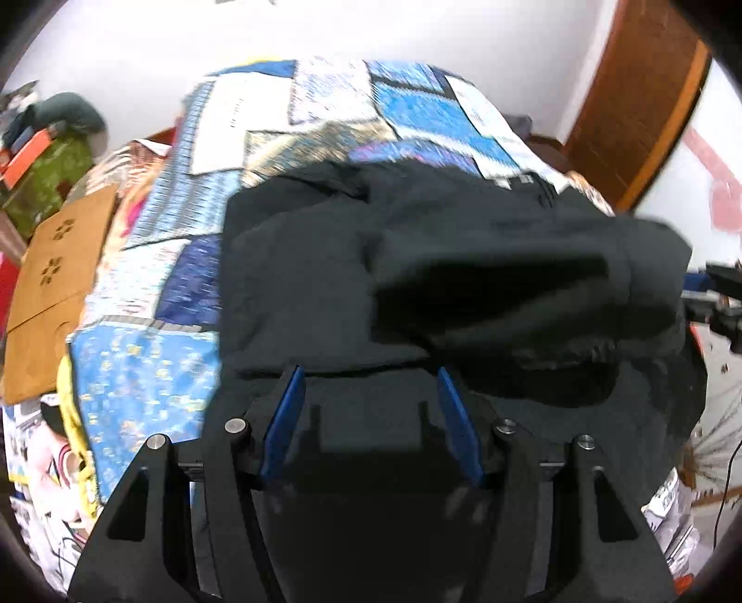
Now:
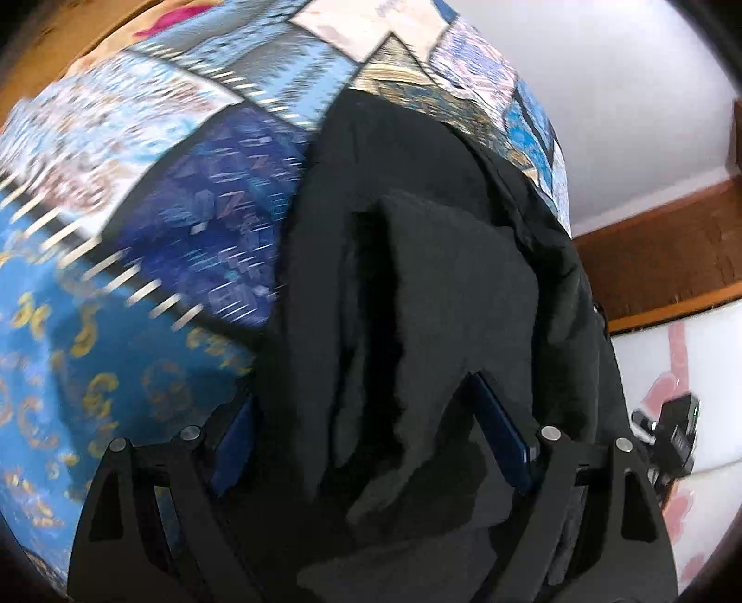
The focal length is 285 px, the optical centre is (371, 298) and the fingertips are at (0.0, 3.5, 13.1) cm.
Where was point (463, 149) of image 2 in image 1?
[286, 180]
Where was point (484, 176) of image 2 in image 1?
[302, 185]
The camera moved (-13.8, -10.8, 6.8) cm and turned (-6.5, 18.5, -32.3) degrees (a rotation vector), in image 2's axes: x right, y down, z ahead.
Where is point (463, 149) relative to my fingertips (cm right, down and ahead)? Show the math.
Same point in image 1: (286, 180)
Lens distortion: too large to triangulate
Estimated depth ~ 16.1 cm
Right of the camera ~ 6.0 cm
Down from the camera ~ -9.7 cm
Offset = (right, down, depth) - fingertips = (6.0, -9.7, 16.1) - (0.0, 3.5, 13.1) = (6.0, -13.2, 3.0) cm
Would closing now pinch that exact spot? no
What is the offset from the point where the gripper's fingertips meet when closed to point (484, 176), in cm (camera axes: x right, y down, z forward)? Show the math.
Same point in image 1: (302, 185)
Lens distortion: large, but it has little effect on this depth
Corrected for the turn = (302, 185) rotated by (6.5, -18.5, 32.3) degrees = (289, 82)
Shift in x = 289 - 484 = -195 px
Pixels from centre = 289 - 371 = -82 px
Depth = (focal length * move right - pixels from centre * move ahead) / shift = (285 * (-13.8) - (-82) * 6.8) / (-195) = (-3933 - (-557.6)) / (-195) = -3375.4 / (-195) = 17.3 cm
Right of the camera ~ 7.8 cm
Down from the camera ~ -8.4 cm
Offset = (right, down, depth) - fingertips = (7.8, -8.4, 17.3) - (0.0, 3.5, 13.1) = (7.8, -11.9, 4.2) cm
Would closing now pinch that exact spot? no
